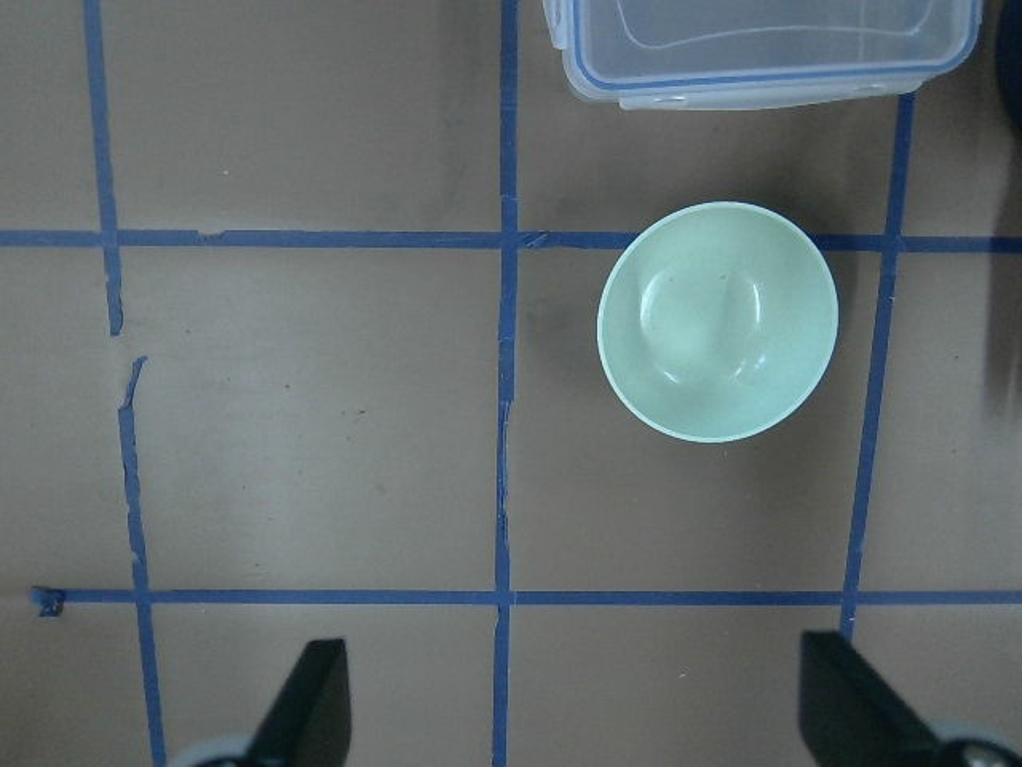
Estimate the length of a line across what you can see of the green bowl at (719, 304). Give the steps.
True size ~ 13.4 cm
Edge pixels: (631, 409), (805, 235)
Size in pixels = sqrt((805 - 631)**2 + (409 - 235)**2) = 246 px
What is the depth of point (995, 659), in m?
0.520
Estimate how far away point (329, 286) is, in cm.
46.3
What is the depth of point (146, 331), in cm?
46.7
